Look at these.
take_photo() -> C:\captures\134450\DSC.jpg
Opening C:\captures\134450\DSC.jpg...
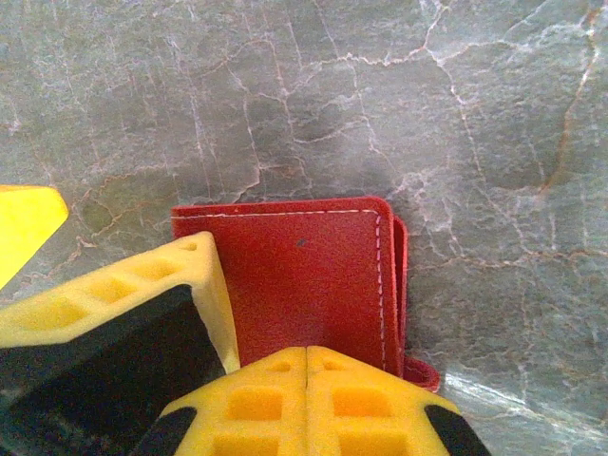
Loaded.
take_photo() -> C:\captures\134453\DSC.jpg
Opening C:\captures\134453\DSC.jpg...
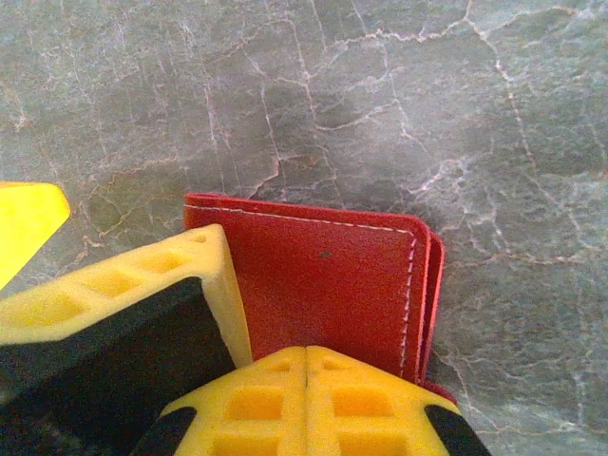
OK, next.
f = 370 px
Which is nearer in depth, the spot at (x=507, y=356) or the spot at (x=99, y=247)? The spot at (x=507, y=356) is the nearer one.
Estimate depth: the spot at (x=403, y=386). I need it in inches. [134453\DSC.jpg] 2.8 inches or so.
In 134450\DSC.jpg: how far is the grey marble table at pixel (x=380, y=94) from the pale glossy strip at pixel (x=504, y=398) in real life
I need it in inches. Close to 3.3 inches.
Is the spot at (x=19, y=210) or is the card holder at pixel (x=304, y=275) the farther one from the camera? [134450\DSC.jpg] The spot at (x=19, y=210) is farther.
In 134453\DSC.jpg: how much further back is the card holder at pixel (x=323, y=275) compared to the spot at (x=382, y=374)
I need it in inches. 1.1 inches, approximately.
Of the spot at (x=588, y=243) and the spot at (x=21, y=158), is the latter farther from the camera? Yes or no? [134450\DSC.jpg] yes
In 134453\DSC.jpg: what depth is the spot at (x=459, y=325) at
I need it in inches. Roughly 3.6 inches.
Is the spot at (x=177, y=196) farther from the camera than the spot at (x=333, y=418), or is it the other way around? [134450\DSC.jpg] The spot at (x=177, y=196), I'd say.
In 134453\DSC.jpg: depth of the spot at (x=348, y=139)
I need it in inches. Close to 3.8 inches.
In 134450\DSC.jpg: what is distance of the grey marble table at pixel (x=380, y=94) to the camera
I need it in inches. 3.8 inches or so.
